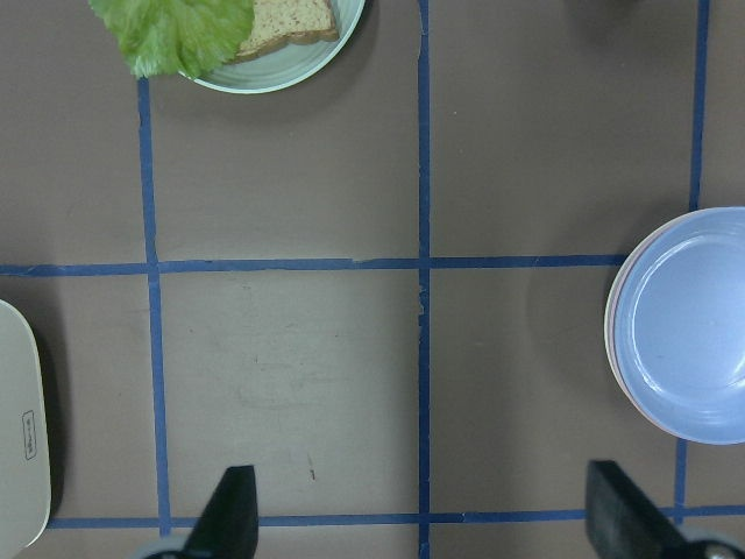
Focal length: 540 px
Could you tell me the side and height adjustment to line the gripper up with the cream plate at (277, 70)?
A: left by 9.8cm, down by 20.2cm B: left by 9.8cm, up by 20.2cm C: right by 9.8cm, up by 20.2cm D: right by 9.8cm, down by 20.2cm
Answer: B: left by 9.8cm, up by 20.2cm
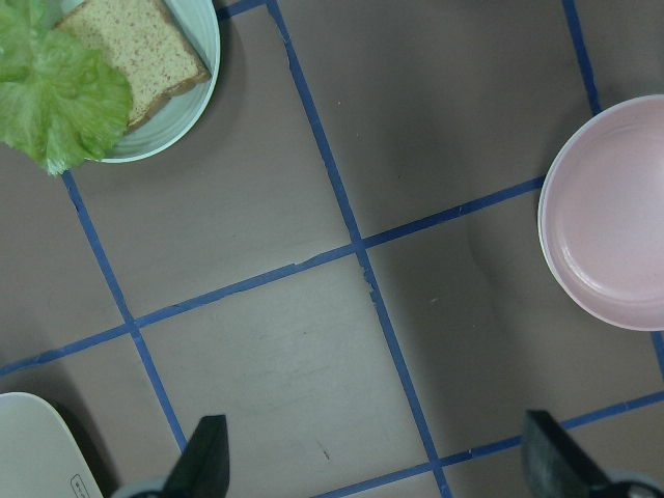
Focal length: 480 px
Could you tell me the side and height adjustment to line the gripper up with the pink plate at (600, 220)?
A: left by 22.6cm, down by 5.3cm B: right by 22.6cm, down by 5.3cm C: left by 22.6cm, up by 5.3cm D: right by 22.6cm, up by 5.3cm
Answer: D: right by 22.6cm, up by 5.3cm
